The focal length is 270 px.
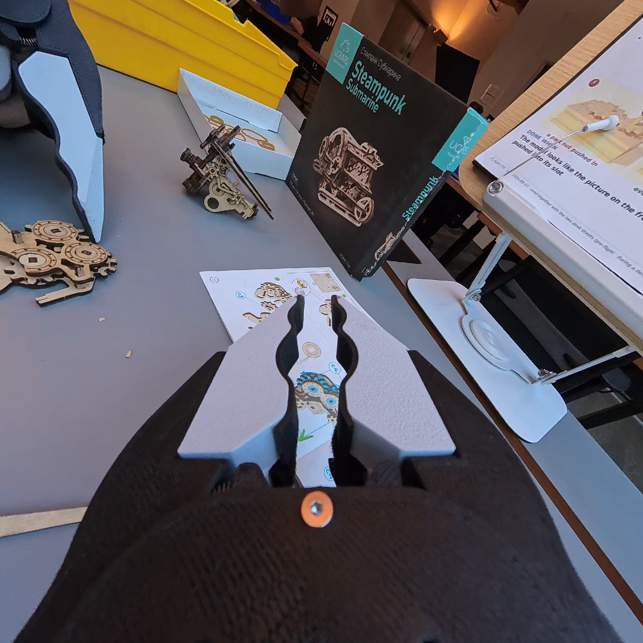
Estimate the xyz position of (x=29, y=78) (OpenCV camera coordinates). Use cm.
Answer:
(-15.9, -13.3, 14.7)

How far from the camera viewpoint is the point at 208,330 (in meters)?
0.181

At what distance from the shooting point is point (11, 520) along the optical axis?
0.095 m

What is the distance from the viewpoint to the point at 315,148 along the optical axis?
326 mm

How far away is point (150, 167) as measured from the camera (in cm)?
26.2

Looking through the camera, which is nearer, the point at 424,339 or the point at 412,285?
the point at 424,339

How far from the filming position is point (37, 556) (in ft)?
0.309

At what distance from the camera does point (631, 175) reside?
0.695 feet

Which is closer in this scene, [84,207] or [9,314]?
[9,314]

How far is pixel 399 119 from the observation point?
23.6 centimetres

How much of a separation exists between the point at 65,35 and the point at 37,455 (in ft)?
0.741

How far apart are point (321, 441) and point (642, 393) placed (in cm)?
158.9

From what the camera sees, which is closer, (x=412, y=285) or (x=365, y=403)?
(x=365, y=403)

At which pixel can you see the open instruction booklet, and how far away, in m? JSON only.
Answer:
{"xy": [264, 306], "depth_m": 0.217}

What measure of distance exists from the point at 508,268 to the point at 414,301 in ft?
3.720

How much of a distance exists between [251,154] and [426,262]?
30.6 cm

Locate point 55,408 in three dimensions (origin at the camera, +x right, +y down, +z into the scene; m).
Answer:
(-0.119, 0.039, 0.121)

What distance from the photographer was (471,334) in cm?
34.0
